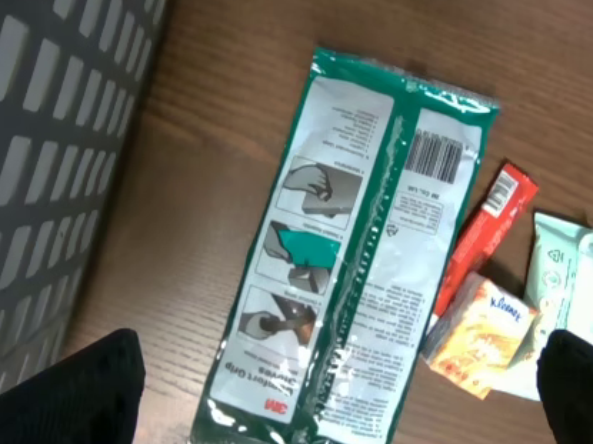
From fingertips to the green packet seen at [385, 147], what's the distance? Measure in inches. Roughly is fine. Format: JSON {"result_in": 9}
